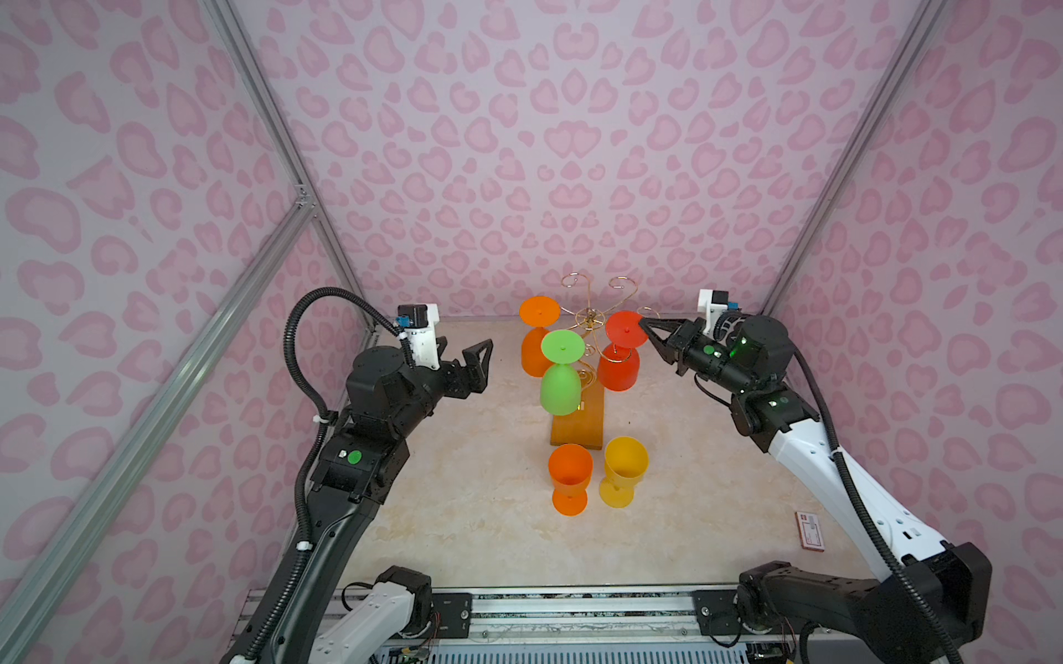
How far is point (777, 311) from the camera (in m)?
1.214
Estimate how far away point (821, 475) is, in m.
0.487
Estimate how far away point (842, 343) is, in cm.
96.3
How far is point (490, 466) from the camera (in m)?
0.938
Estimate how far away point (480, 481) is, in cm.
91.5
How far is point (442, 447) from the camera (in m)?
0.962
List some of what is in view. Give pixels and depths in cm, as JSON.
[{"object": "yellow wine glass", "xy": [625, 462], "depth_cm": 83.5}]
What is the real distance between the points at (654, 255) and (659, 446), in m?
0.504
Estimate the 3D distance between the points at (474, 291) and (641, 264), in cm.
47.7
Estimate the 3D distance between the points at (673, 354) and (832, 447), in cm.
23.5
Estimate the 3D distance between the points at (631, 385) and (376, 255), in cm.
74.4
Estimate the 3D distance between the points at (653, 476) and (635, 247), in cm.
57.7
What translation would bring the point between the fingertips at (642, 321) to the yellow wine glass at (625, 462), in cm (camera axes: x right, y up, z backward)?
-0.5, -27.4, -12.5
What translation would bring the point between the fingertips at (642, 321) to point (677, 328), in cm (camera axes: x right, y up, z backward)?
4.8, -1.5, 3.7
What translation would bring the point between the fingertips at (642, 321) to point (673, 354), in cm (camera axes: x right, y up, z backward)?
3.3, -5.6, 6.7
